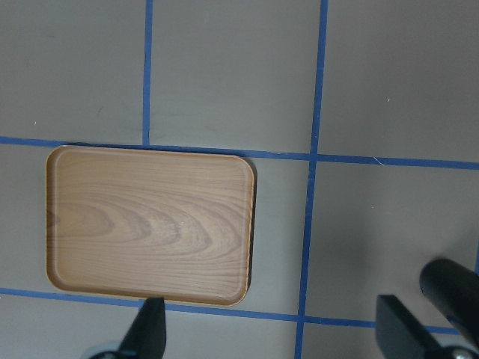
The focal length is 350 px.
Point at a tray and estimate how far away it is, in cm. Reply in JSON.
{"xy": [145, 224], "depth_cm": 51.9}
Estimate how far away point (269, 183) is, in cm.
50.0
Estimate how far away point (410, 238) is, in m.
0.493
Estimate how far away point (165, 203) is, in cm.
51.4
